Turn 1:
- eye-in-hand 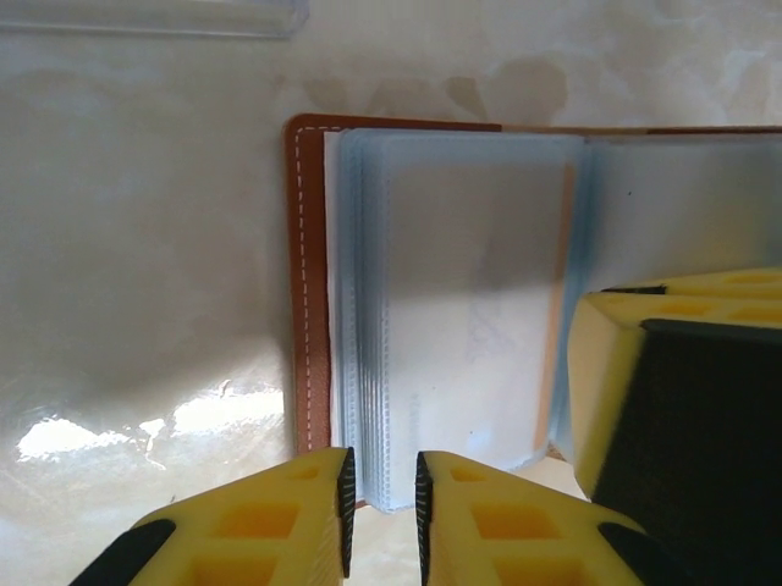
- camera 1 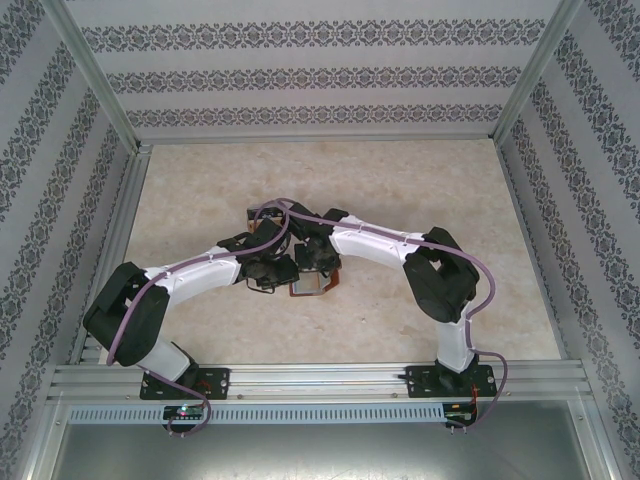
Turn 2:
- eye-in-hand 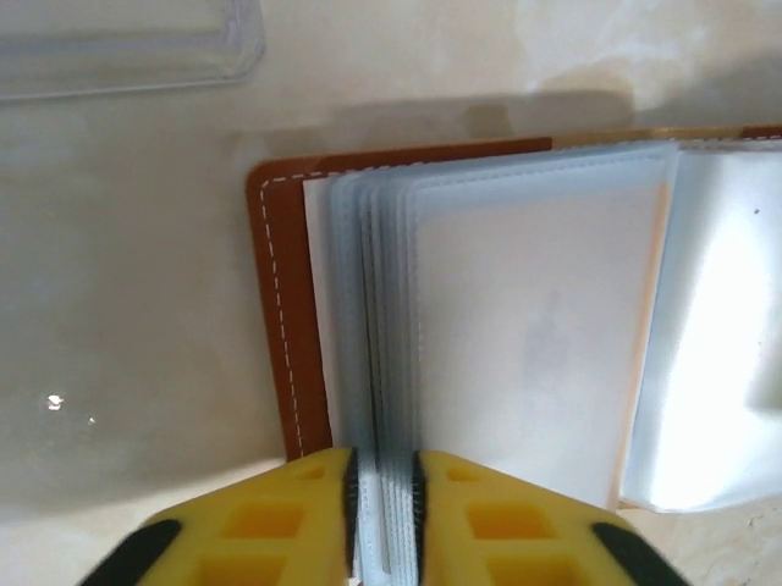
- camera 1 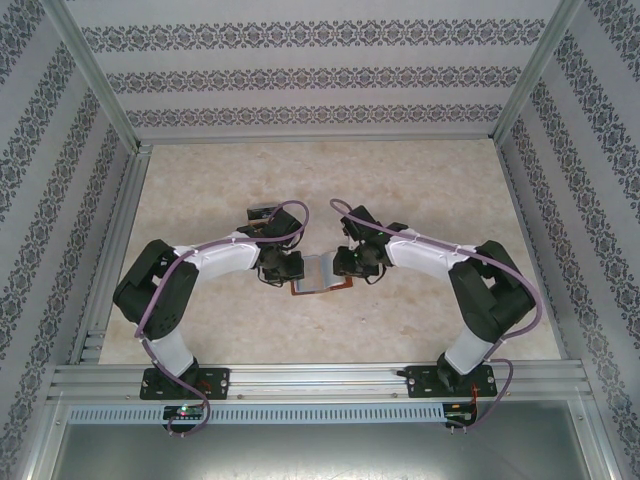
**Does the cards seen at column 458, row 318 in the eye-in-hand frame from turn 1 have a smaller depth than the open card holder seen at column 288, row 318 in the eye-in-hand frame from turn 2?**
no

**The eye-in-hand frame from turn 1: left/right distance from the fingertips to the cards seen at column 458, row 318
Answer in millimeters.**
right by 18 mm

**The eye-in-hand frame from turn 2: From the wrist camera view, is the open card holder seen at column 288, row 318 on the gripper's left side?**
yes

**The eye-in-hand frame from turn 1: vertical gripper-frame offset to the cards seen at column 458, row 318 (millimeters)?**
up by 13 mm

